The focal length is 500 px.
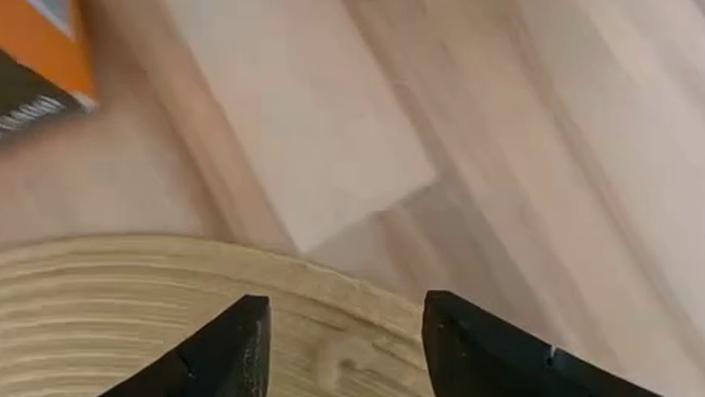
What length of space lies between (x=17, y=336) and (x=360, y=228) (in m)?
0.106

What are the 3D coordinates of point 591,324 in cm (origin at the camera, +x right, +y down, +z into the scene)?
(5.6, 3.0, 12.1)

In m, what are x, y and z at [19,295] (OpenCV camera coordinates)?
(-0.099, 0.029, 0.136)

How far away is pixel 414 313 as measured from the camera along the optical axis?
125 millimetres

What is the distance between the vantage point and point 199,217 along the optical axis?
134mm

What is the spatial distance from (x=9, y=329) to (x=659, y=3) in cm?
19.5

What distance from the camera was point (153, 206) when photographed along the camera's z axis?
0.136 m

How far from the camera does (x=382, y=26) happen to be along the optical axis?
0.136m

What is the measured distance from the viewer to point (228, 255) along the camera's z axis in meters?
0.131

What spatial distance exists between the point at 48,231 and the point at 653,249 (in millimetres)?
161

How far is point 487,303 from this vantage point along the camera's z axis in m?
0.124

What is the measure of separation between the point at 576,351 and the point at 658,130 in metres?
0.056

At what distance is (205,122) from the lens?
0.451 feet

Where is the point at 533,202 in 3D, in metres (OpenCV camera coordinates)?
(0.044, 0.001, 0.126)

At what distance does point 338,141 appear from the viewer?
0.133 metres

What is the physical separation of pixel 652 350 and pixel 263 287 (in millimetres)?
94

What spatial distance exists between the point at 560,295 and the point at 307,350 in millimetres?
63

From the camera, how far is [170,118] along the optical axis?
5.46 inches
